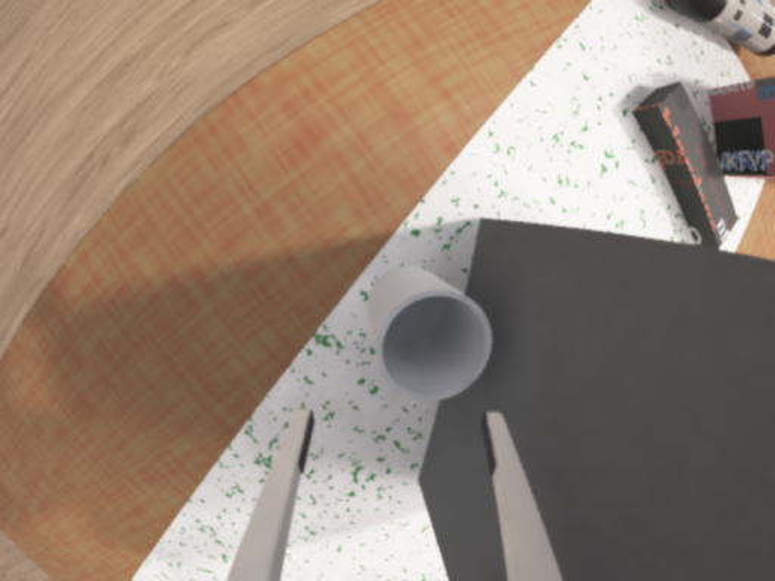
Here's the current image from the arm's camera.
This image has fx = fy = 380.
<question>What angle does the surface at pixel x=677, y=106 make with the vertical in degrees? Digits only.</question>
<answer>90</answer>
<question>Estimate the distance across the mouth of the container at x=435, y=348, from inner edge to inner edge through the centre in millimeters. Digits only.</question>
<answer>37</answer>
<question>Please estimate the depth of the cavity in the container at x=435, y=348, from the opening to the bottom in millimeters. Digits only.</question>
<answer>55</answer>
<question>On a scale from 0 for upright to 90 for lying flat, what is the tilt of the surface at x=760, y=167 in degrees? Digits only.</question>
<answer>0</answer>
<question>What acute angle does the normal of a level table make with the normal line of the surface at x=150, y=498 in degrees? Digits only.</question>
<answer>0</answer>
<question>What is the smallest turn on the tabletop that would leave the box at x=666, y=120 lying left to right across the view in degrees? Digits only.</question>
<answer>49</answer>
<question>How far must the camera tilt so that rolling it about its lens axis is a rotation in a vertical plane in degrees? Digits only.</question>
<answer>76</answer>
